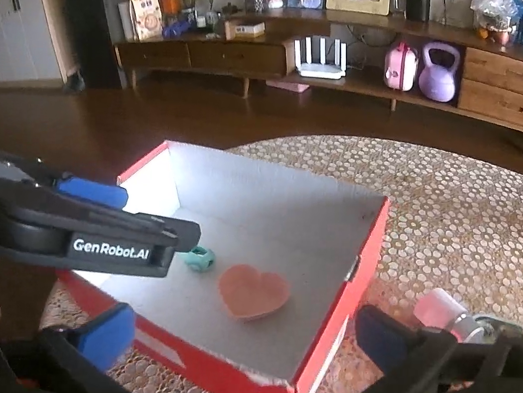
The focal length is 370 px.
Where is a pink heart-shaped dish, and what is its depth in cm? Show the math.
Location: (253, 292)
Edge pixels: (218, 292), (290, 292)
Span in pixels = 290 - 218 = 72 px
Physical span ≈ 7.1 cm
Distance = focal length · physical span / span in pixels = 370 · 7.1 / 72 = 36.5 cm
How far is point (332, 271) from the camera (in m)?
0.404
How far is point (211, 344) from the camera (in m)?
0.350
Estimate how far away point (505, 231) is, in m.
0.422
